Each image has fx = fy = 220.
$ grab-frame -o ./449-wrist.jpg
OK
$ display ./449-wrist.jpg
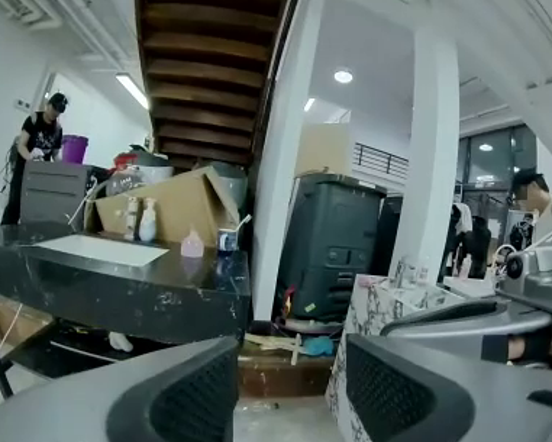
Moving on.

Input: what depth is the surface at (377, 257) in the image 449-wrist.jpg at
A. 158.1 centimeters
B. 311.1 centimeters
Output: A.
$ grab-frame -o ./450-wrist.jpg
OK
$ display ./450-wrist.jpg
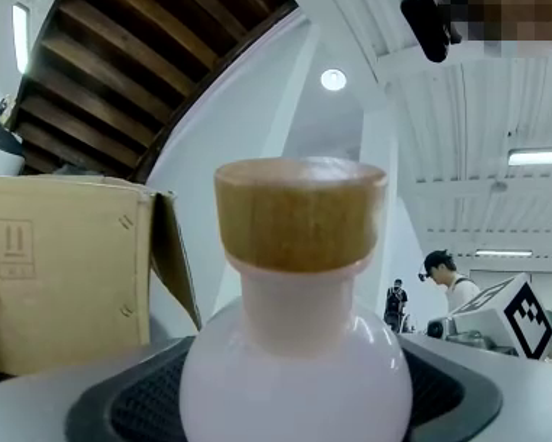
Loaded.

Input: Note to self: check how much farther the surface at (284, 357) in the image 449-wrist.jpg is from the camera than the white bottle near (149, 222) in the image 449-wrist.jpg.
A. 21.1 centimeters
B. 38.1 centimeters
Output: A.
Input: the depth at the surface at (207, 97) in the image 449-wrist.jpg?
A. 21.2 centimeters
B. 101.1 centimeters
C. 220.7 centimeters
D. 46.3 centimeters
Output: C.
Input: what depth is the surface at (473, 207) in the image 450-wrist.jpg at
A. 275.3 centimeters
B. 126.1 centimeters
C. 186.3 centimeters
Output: A.
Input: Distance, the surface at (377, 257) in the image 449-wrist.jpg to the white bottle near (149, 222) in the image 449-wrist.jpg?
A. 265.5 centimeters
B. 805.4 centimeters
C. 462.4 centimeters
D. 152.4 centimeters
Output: D.
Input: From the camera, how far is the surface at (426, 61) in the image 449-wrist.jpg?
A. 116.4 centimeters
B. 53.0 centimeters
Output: A.
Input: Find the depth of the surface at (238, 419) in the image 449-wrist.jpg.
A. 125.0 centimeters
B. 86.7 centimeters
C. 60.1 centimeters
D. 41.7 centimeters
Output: B.
